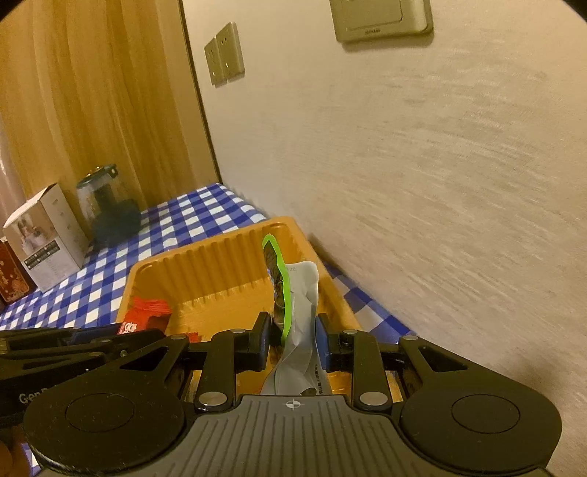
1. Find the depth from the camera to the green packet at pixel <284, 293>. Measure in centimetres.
Approximately 13.8 centimetres
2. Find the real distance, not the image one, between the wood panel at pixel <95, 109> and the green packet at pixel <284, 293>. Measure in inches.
Approximately 25.4 inches
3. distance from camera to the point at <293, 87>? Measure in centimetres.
Approximately 25.1 centimetres
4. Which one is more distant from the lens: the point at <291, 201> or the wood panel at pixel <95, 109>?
The wood panel at pixel <95, 109>
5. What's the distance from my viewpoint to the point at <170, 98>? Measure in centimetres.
Approximately 53.2 centimetres
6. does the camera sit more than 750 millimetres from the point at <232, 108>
No
